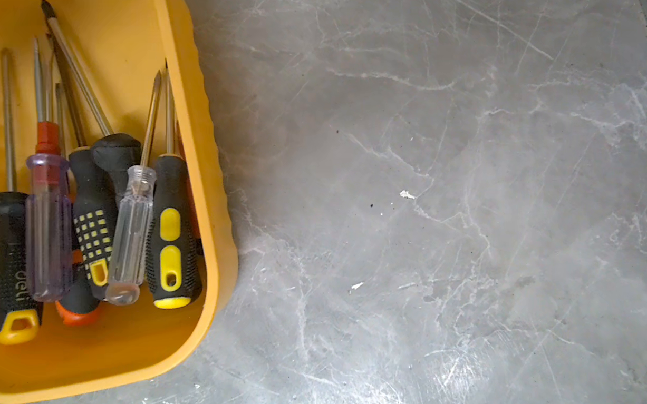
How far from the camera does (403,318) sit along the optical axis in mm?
241

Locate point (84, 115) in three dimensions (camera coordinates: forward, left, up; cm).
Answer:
(26.0, 16.7, 5.6)

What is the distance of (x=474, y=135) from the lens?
0.794 ft

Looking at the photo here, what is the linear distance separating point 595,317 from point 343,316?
0.566ft

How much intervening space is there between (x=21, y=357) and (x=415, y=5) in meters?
0.32

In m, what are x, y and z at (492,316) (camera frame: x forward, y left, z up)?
(0.236, -0.117, -0.074)

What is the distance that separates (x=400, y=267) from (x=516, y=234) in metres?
0.08

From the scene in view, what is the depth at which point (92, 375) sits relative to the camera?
19.3 centimetres

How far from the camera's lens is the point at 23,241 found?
0.23 meters

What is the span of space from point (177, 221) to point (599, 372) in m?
0.29

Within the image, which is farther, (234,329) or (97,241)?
(234,329)

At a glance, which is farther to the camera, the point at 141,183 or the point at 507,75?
the point at 507,75

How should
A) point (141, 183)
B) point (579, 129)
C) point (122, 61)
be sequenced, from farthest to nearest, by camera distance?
point (122, 61) → point (579, 129) → point (141, 183)

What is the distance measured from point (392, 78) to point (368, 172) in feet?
0.20

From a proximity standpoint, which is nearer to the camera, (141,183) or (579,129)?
(141,183)

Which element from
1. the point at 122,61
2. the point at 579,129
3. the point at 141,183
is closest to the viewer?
the point at 141,183

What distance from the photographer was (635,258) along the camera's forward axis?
0.23m

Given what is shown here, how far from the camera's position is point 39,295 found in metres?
0.21

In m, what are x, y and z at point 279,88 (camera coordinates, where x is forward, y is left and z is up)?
(0.253, 0.029, 0.072)

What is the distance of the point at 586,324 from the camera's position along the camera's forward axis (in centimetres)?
23.2

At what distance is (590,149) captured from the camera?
0.24 metres

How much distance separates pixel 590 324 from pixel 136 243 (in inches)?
11.89

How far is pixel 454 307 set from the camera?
9.39 inches
